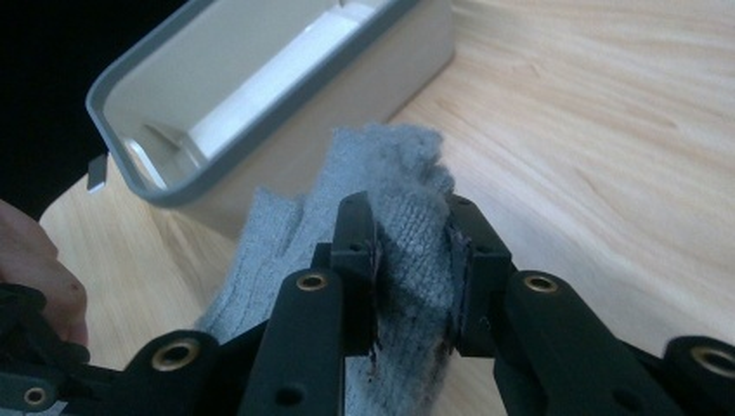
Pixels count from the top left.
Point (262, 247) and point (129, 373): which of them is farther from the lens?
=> point (262, 247)
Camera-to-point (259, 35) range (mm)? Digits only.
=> 377
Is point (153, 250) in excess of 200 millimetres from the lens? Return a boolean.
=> true
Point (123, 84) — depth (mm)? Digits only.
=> 322
